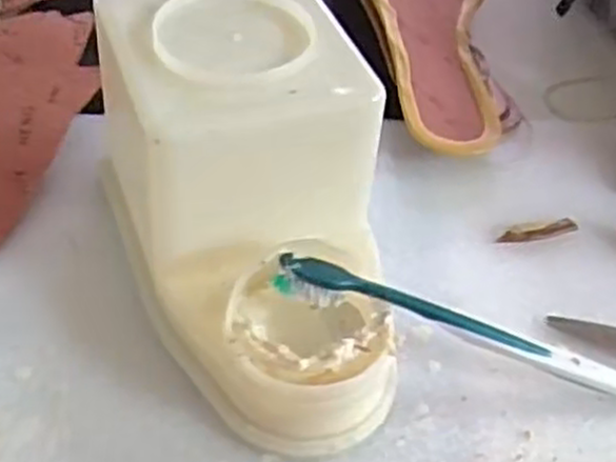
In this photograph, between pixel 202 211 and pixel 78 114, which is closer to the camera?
pixel 202 211

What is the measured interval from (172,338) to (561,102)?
0.303 m

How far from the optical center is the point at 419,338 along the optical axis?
15.07 inches

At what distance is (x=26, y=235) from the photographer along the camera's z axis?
402mm

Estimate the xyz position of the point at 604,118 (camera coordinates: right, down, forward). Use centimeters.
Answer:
(18.3, -6.9, 50.5)

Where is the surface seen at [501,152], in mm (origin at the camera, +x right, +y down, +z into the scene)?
(112, -46, 475)

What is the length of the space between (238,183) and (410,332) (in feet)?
0.375

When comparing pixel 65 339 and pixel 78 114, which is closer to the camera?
pixel 65 339

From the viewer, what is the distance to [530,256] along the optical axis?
0.422 m

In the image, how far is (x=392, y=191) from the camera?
0.445 m

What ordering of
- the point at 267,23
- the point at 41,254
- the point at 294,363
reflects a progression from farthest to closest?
the point at 41,254
the point at 267,23
the point at 294,363

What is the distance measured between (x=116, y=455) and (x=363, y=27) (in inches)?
12.85

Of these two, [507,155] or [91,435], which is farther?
[507,155]

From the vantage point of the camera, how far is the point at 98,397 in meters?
0.347

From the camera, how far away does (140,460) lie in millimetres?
329

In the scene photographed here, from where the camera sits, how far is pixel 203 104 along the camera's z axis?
1.034 feet

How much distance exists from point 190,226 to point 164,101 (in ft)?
0.171

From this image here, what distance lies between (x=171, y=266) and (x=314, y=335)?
68 millimetres

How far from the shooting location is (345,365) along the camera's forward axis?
0.327 metres

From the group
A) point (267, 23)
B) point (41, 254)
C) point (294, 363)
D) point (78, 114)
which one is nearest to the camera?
point (294, 363)

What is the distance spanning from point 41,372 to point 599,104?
1.208 feet

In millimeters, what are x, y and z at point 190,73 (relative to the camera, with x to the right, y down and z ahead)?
(-46, -62, 326)

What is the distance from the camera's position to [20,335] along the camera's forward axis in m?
0.366
